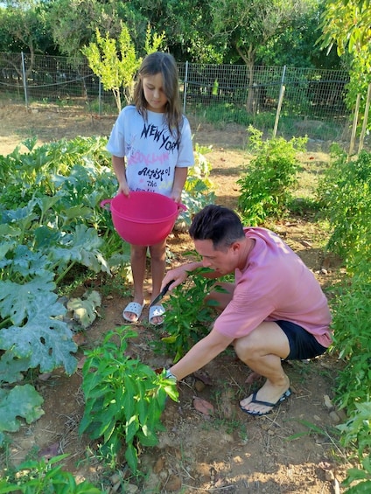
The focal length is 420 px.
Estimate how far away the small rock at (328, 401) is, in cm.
229.5
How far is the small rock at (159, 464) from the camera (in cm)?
189.0
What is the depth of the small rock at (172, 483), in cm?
183.5
